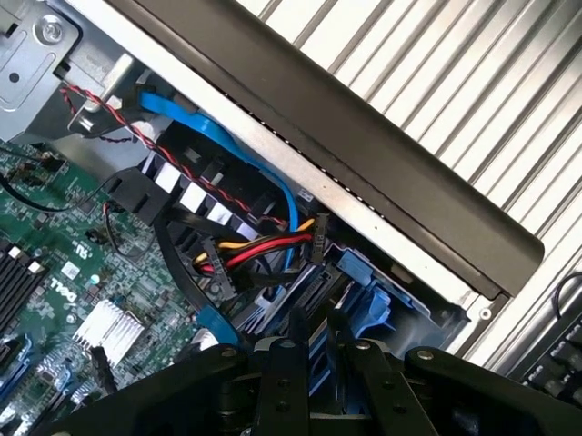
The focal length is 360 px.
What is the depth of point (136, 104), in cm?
18.4
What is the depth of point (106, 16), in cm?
15.5
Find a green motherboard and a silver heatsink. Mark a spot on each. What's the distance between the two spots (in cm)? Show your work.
Green motherboard: at (85, 274), depth ≈ 31.2 cm
Silver heatsink: at (110, 327), depth ≈ 30.5 cm
Gap in the image plane ≈ 5.1 cm
Depth gap = 31.2 − 30.5 = 0.7 cm
Distance = √(gap in the image plane² + depth gap²) = √(5.1² + 0.7²) = 5.1 cm
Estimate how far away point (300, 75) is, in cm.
15.4
